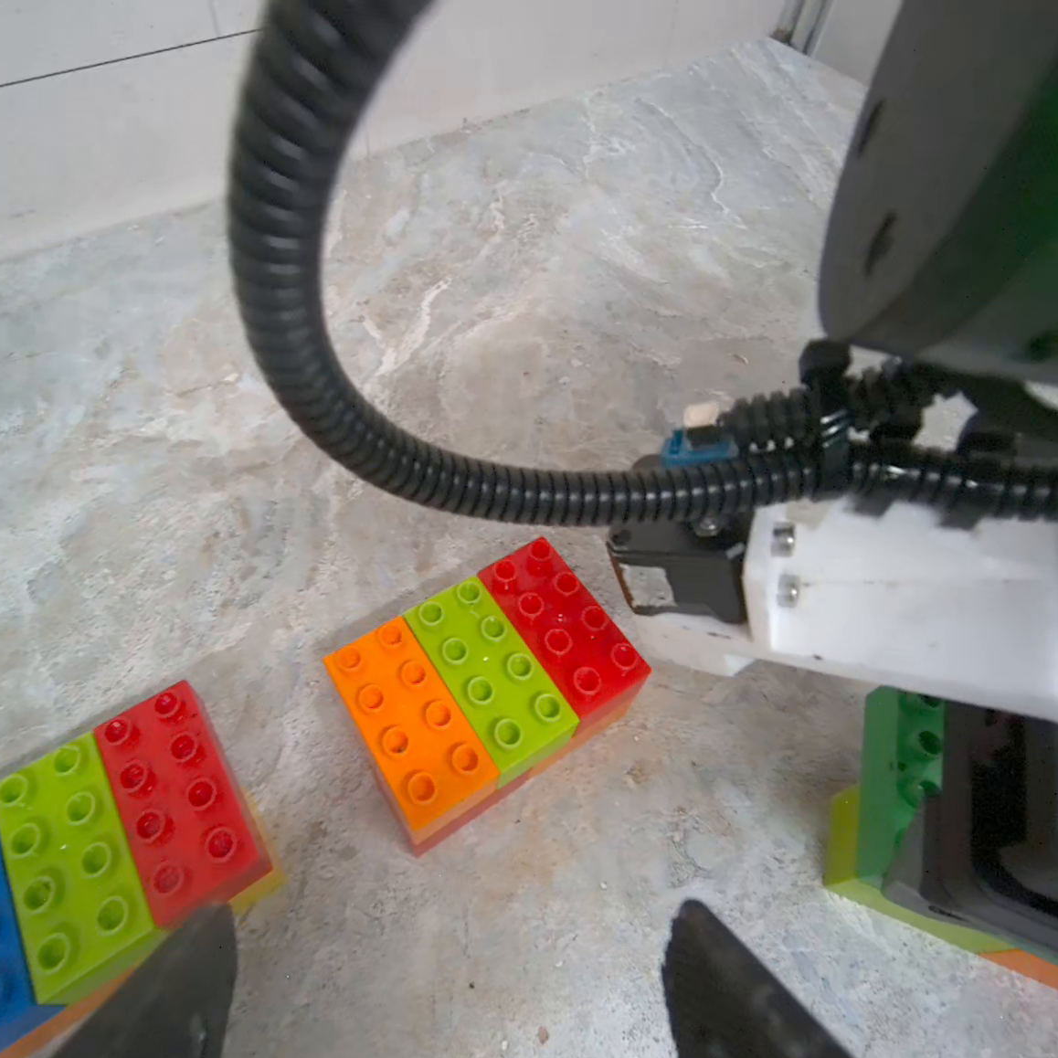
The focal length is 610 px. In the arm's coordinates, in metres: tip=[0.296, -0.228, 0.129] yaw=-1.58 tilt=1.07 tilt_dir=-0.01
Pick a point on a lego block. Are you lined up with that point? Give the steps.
Lego block: at (88, 930)
Going straight down, the gripper lands at: (449, 974)
Error right in the image: about -0.098 m
Error up in the image: about 0.008 m
Image right, in the arm's axes = (cos(yaw), sin(yaw)) = (cos(-1.58), sin(-1.58)) = (-0.009, -1.000)
Image up, in the arm's axes = (-sin(yaw), cos(yaw)) = (1.000, -0.009)
Move = error right * image right + error up * image up = -0.098 * (-0.009, -1.000) + 0.008 * (1.000, -0.009) = (0.009, 0.098) m
Target = tip + move = (0.296, -0.228) + (0.009, 0.098) = (0.305, -0.130) m
Length of the move = sqrt(0.009^2 + 0.098^2) = 0.098 m
Lined up (within 0.02 m)? 0.098 >= 0.02, so no
